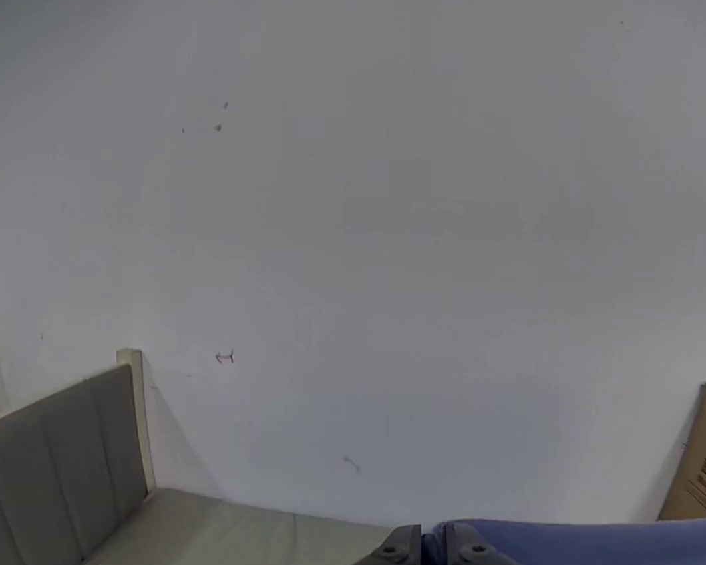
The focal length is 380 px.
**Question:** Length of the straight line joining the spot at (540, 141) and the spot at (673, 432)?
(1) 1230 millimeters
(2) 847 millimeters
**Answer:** (2)

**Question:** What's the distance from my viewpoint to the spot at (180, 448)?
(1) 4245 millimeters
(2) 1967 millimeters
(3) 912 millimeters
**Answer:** (3)

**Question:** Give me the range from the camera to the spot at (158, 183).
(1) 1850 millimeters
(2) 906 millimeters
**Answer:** (2)

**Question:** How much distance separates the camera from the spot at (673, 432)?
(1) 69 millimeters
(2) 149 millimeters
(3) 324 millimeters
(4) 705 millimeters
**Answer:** (4)

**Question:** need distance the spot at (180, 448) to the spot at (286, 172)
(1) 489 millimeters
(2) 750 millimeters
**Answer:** (2)

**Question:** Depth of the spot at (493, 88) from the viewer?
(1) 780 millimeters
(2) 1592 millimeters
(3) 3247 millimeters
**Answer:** (1)

